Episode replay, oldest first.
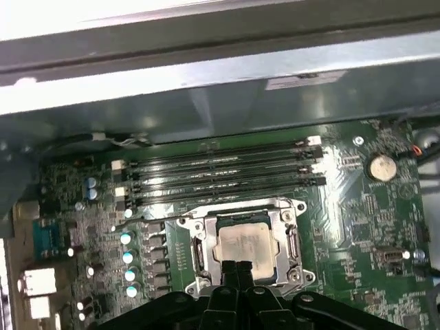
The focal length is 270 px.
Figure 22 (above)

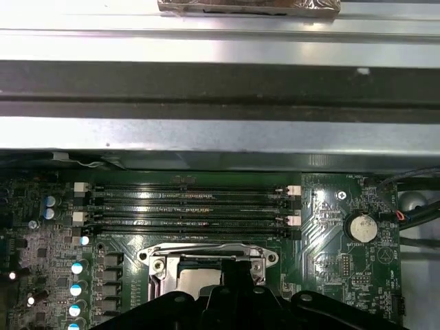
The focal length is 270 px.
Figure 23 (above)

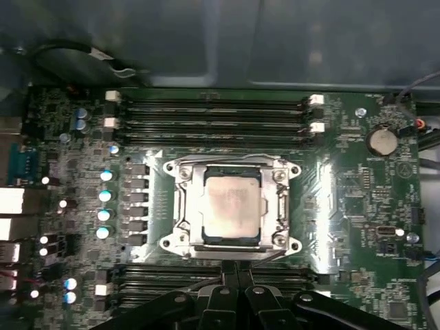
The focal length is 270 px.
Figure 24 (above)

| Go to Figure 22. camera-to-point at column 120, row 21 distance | 69 mm |
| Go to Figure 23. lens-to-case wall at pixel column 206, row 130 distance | 56 mm |
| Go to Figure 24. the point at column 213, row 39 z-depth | 153 mm |
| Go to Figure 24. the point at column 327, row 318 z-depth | 97 mm |
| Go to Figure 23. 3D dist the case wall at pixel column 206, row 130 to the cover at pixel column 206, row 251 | 156 mm |
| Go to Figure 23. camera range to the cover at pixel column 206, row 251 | 197 mm |
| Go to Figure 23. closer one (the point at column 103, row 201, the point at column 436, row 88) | The point at column 436, row 88 |
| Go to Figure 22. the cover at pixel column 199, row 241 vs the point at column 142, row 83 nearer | The point at column 142, row 83 |
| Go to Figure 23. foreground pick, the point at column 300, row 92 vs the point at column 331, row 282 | The point at column 300, row 92 |
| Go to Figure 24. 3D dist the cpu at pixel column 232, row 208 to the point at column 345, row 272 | 95 mm |
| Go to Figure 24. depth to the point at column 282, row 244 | 193 mm |
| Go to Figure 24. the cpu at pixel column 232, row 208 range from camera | 194 mm |
